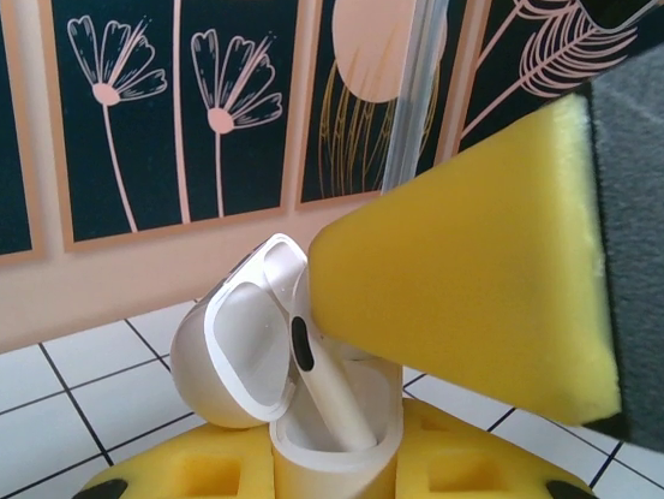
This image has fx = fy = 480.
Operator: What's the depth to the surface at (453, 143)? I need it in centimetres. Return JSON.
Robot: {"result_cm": 84.2}
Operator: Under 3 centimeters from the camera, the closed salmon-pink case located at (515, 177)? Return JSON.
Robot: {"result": null}
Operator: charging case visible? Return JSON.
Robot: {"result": true}
